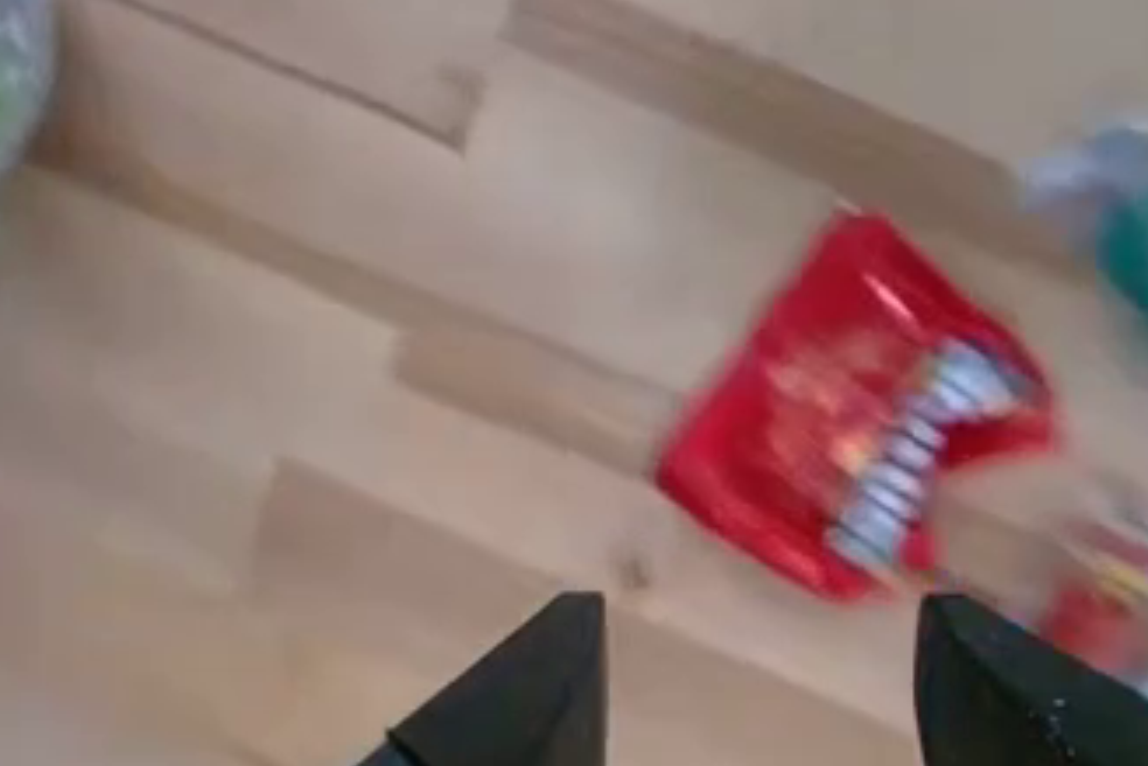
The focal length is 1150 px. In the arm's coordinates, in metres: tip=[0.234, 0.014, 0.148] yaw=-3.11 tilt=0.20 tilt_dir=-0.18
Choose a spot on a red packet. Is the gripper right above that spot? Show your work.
Red packet: at (848, 407)
Where the gripper would land: (869, 341)
Error right in the image ~ -0.004 m
Error up in the image ~ -0.014 m
Image right, in the arm's axes = (cos(yaw), sin(yaw)) = (cos(-3.11), sin(-3.11)) = (-1.000, -0.032)
Image up, in the arm's axes = (-sin(yaw), cos(yaw)) = (0.032, -1.000)
Move = error right * image right + error up * image up = -0.004 * (-1.000, -0.032) + (-0.014) * (0.032, -1.000) = (0.004, 0.014) m
Goal = tip + move = (0.234, 0.014) + (0.004, 0.014) = (0.238, 0.028) m
Distance to move = sqrt(0.004**2 + 0.014**2) = 0.015 m
Lined up (within 0.02 m)? 0.015 < 0.02, so yes
